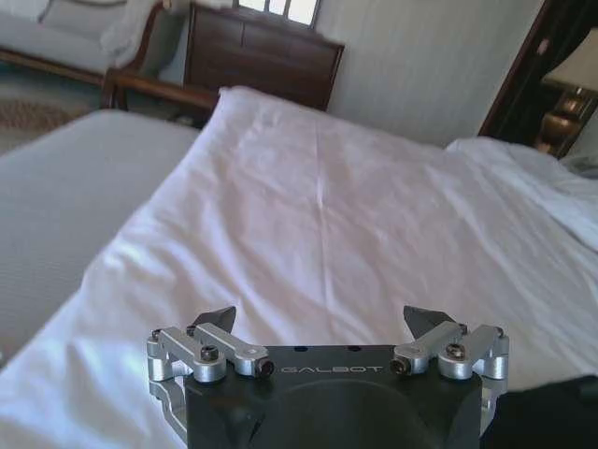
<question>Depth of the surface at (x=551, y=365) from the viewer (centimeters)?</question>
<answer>52.4cm from the camera.</answer>
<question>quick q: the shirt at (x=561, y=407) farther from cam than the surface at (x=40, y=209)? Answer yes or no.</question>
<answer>No.</answer>
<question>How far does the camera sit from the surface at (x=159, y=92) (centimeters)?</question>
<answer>It's 150.2cm away.</answer>
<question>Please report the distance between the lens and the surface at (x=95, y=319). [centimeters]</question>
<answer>36.4cm.</answer>
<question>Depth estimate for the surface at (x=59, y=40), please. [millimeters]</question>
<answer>About 2539mm.</answer>
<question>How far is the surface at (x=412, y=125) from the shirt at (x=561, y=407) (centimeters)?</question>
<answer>That's roughly 336.5cm.</answer>
